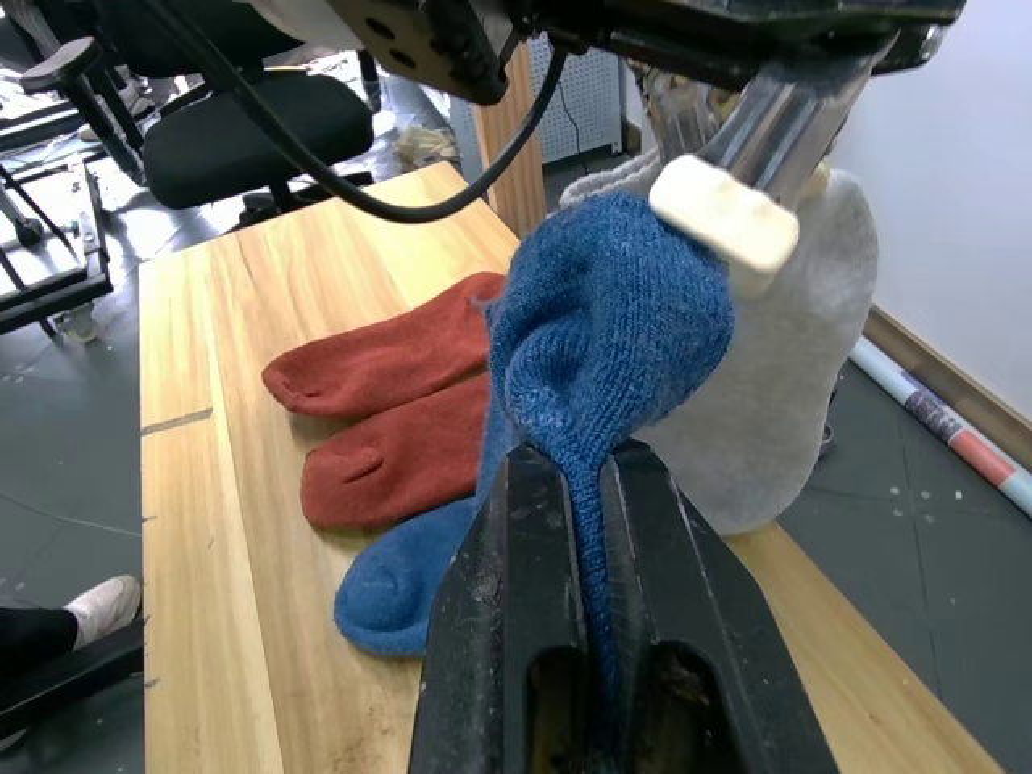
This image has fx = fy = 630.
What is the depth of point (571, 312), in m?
0.098
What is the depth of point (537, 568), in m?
0.065
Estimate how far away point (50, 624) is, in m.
0.874
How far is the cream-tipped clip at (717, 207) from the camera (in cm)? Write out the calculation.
Actual size ≈ 2.5 cm
Edges: (669, 163), (781, 265)
Apparent size = √((781 − 669)² + (265 − 163)²) = 151 px
Depth = focal length × actual size / apparent size = 630 × 2.5 / 151 = 10.4 cm
